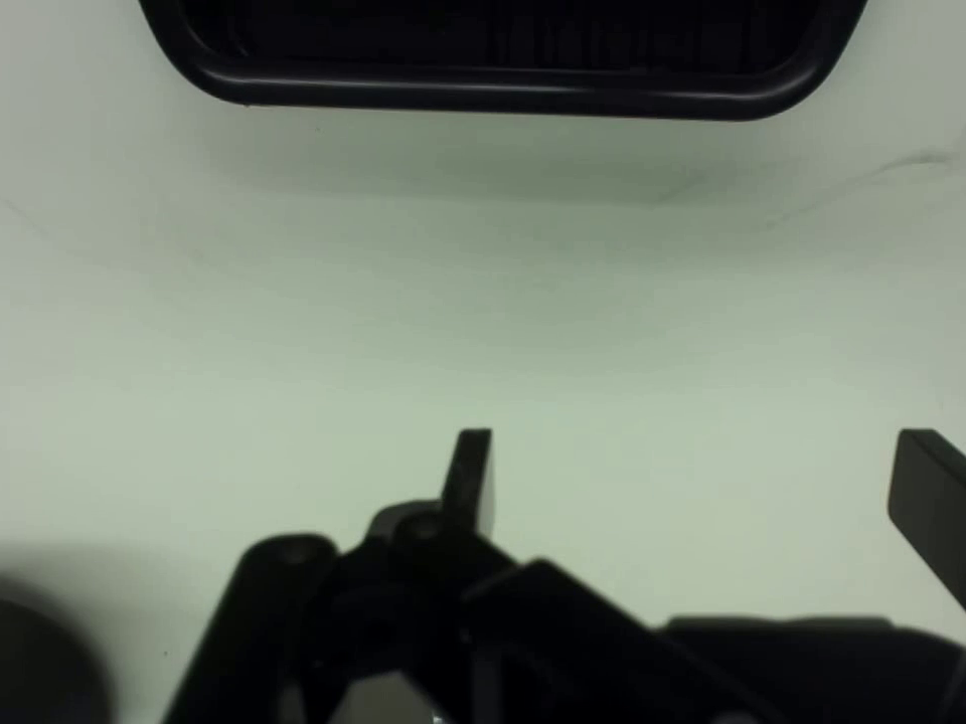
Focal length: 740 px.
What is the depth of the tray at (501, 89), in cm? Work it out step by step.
Physical size ≈ 22.9 cm
Opposite edges: (168, 60), (838, 60)
Size in pixels = 838 − 168 = 670 px
Distance = focal length × physical size ÷ size in pixels = 740 × 22.9 ÷ 670 = 25.3 cm
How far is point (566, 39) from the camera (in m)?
0.274
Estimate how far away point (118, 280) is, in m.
0.300
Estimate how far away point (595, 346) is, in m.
0.296
